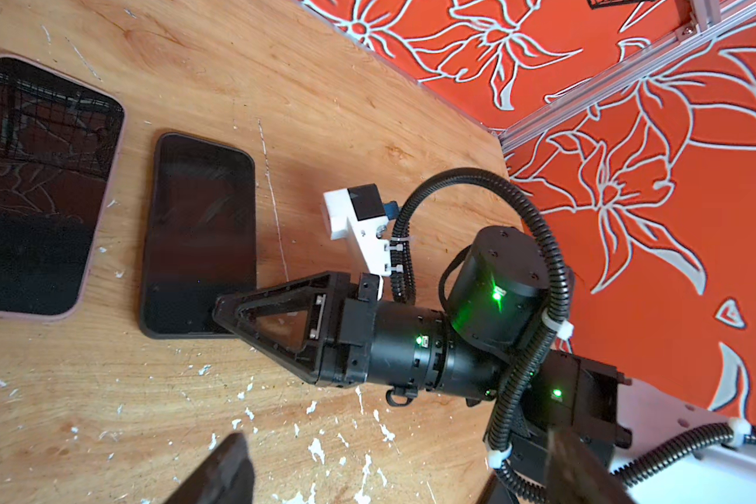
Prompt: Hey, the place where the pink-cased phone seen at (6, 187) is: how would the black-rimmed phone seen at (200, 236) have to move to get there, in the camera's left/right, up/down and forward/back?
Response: Left: 2.9 inches, up: 1.1 inches, back: 2.9 inches

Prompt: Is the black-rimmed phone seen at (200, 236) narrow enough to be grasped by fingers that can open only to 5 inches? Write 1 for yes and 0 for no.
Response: 1

